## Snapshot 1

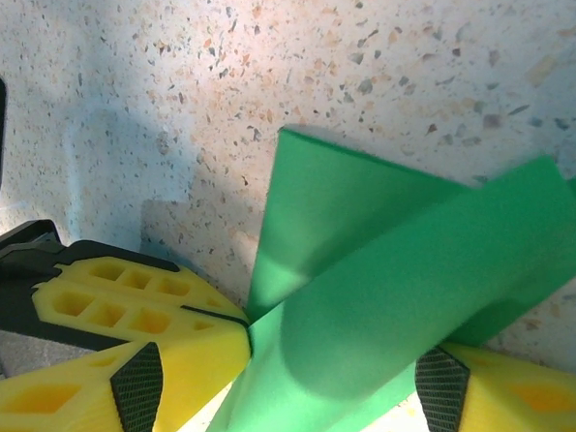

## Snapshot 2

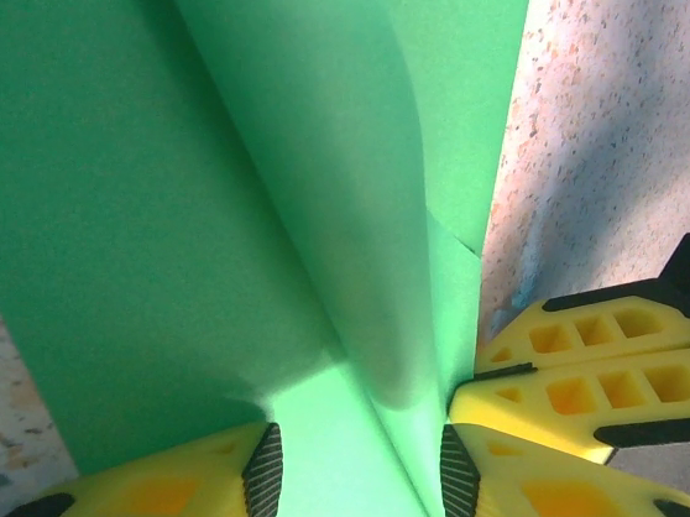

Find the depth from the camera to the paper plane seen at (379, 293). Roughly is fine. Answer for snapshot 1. about 80 mm
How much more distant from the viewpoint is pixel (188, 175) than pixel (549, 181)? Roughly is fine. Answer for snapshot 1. about 66 mm
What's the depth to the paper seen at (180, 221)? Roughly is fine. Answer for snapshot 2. about 65 mm
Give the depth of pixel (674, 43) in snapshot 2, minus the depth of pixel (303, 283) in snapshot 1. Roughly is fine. 68 mm
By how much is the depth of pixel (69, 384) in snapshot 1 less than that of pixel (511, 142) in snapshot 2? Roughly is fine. 49 mm
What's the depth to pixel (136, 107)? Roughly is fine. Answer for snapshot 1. about 147 mm
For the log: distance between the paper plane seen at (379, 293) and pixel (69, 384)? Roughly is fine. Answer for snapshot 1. about 63 mm
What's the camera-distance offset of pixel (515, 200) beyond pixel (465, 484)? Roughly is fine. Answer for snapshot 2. about 58 mm
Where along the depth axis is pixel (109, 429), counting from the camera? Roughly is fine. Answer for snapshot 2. about 68 mm
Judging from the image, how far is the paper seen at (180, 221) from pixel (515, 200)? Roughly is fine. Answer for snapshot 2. about 97 mm
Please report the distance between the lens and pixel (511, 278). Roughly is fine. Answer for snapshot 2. about 148 mm
